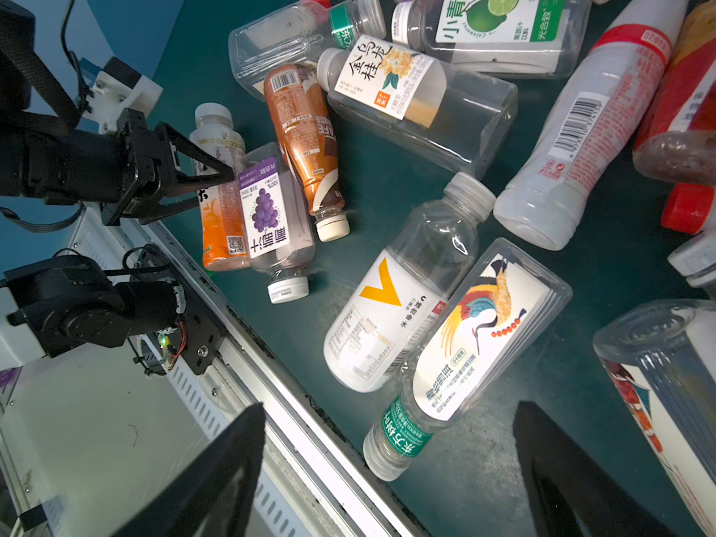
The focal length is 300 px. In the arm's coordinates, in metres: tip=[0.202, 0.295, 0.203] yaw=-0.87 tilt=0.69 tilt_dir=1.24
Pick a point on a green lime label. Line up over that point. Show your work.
Green lime label: pixel (407, 439)
Going straight down, the gripper lands at: (453, 345)
Gap right in the picture ≈ -0.040 m
Gap up in the picture ≈ -0.072 m
Picture right, in the arm's axes = (cos(yaw), sin(yaw)) = (cos(-0.87), sin(-0.87)) = (0.645, -0.764)
Picture up, in the arm's axes = (-sin(yaw), cos(yaw)) = (0.764, 0.645)
Move = gap right × picture right + gap up × picture up = -0.040 × (0.645, -0.764) + (-0.072) × (0.764, 0.645) = (-0.081, -0.016) m
Goal = tip + move = (0.202, 0.295) + (-0.081, -0.016) = (0.121, 0.279) m
Distance to move = √((-0.081)² + (-0.016)²) = 0.083 m
Lined up before the move (within 0.02 m)? 0.083 ≥ 0.02, so no
